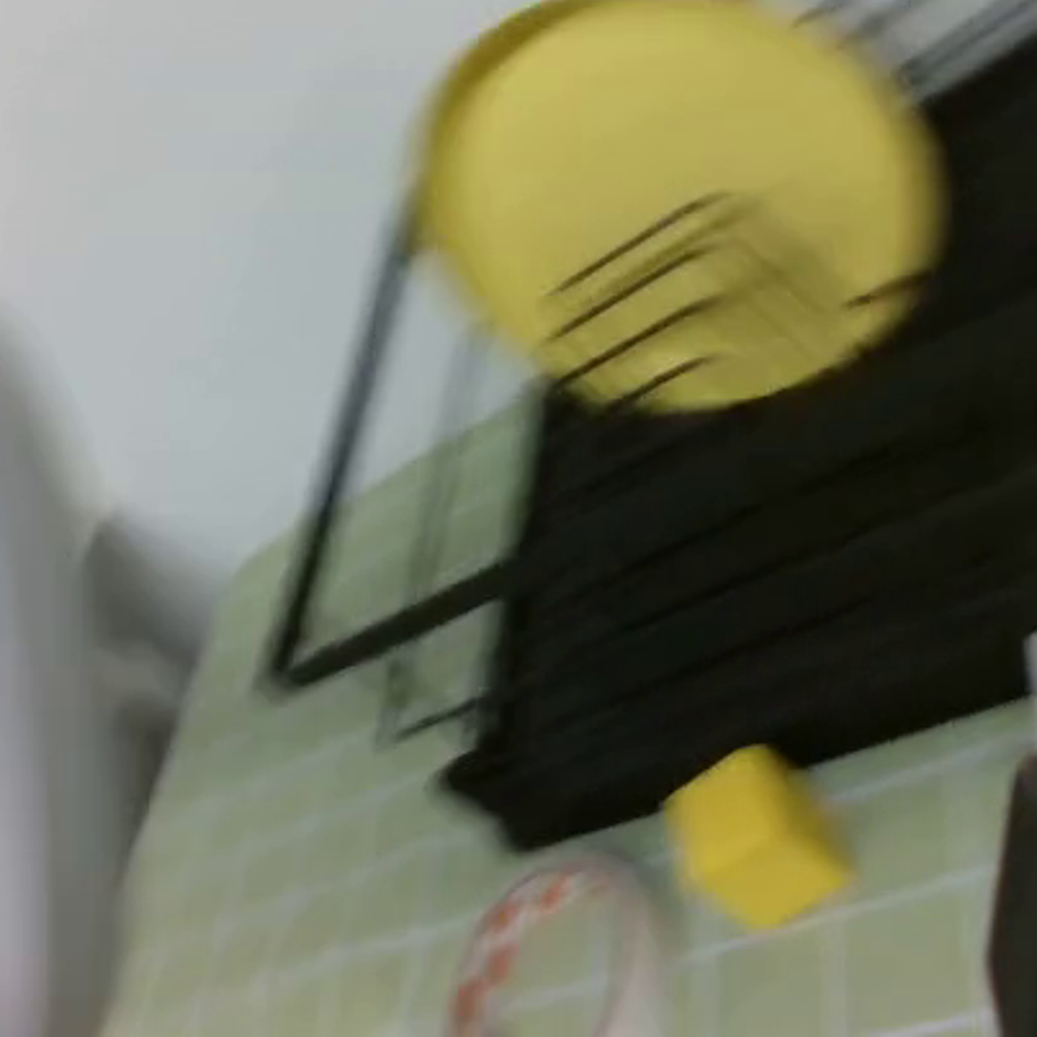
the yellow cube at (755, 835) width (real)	4.9 centimetres
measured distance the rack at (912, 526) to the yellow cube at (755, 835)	11.2 centimetres
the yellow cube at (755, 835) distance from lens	47.6 centimetres
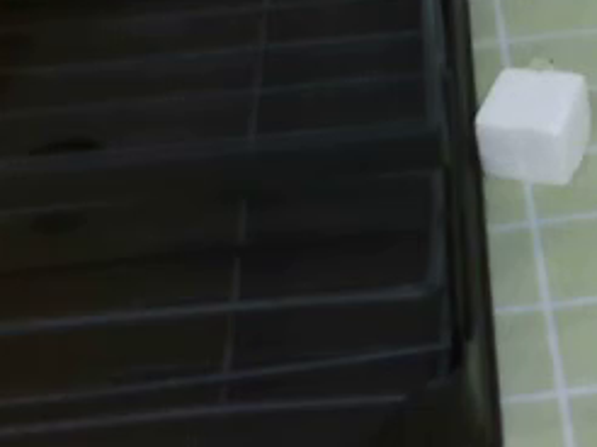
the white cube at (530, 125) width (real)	4.5 centimetres
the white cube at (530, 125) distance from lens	53.8 centimetres
